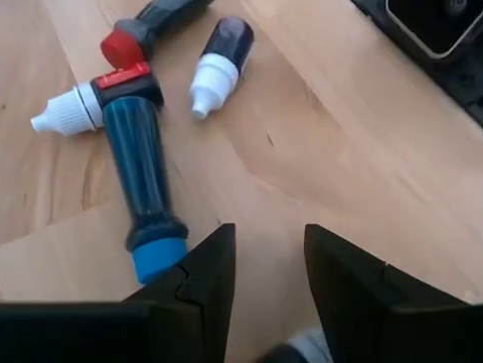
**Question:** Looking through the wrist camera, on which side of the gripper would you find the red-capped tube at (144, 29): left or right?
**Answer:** Left

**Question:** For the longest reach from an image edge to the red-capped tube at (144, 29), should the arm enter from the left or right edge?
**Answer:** Right

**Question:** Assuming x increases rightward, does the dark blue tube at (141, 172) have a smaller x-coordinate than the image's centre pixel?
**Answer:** Yes

